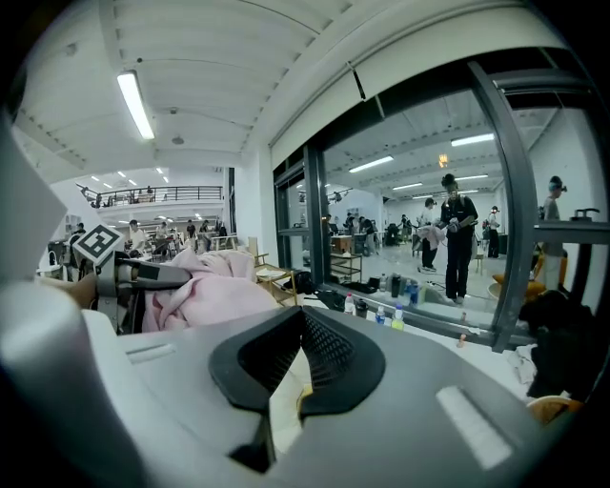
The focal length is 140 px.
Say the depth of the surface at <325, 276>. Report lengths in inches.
65.1 in
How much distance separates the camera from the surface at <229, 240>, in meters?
3.078 m
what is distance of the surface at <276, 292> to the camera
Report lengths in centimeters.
147.1 cm
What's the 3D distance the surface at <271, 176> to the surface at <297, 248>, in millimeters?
1269 mm
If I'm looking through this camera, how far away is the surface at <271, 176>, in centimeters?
219.9 cm
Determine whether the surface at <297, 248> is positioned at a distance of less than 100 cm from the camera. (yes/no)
no
